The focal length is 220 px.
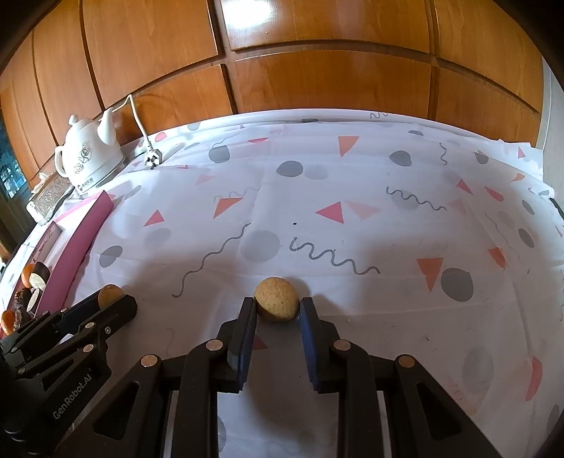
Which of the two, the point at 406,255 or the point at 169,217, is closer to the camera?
the point at 406,255

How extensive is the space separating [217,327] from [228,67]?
1.427 ft

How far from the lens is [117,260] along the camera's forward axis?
0.172 m

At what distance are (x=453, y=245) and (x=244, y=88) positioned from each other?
413mm

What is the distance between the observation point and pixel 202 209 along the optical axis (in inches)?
8.30

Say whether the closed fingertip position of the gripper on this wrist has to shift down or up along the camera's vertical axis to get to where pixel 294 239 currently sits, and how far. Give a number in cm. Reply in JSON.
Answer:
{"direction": "up", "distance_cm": 4.2}

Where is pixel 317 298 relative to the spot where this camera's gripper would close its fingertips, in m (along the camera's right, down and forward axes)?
(0.024, -0.004, 0.002)

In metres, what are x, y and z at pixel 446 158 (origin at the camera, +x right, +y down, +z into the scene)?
(0.221, -0.115, 0.202)

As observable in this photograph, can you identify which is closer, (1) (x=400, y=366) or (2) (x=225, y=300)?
(1) (x=400, y=366)

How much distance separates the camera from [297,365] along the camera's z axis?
104 mm

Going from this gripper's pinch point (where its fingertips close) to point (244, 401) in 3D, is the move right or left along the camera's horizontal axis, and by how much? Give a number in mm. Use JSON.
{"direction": "left", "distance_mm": 18}

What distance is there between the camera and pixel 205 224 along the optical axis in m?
0.193

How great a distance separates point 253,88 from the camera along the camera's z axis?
329 millimetres

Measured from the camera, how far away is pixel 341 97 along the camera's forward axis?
313 mm

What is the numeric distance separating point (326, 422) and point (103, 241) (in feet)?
0.888

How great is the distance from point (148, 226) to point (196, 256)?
87 mm

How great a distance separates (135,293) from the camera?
0.145 metres

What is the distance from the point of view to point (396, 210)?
17.7 cm

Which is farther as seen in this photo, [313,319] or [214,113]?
[214,113]

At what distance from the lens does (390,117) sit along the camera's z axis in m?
0.296

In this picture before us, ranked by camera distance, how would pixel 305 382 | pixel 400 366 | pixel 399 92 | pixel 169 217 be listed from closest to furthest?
pixel 400 366
pixel 305 382
pixel 169 217
pixel 399 92

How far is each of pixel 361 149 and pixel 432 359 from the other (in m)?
0.230

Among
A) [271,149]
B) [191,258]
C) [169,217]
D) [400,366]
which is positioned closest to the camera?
[400,366]

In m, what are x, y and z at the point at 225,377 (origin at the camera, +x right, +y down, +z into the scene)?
(-0.018, 0.046, 0.065)

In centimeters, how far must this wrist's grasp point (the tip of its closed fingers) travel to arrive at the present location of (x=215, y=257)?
6.6

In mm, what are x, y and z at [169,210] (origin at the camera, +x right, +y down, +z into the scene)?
(-120, -40, 218)

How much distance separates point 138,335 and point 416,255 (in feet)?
0.694
